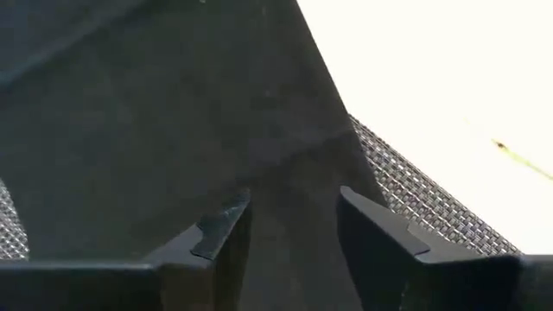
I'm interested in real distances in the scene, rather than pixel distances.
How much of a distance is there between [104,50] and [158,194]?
3.87 inches

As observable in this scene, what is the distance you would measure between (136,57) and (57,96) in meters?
0.063

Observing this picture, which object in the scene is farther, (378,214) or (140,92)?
(140,92)

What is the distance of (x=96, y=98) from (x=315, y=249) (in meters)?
0.169

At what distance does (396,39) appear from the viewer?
15.2cm

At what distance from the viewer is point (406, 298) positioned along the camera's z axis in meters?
0.061

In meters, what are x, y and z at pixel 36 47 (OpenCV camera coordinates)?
(-0.158, -0.072, 0.186)

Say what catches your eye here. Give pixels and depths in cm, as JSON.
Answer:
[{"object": "placemat", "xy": [424, 207], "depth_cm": 15.5}]

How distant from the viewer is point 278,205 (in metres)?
0.168

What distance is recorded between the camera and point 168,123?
0.576 feet

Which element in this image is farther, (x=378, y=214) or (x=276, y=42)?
(x=276, y=42)

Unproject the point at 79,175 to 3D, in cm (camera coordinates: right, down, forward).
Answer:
(-13.1, 1.4, 18.8)

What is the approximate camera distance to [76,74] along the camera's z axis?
0.183 metres

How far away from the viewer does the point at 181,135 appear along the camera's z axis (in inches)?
6.87

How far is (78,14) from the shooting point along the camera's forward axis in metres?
0.180

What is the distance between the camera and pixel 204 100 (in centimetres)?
17.1

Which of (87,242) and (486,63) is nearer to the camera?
(486,63)

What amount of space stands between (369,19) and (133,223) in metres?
0.189
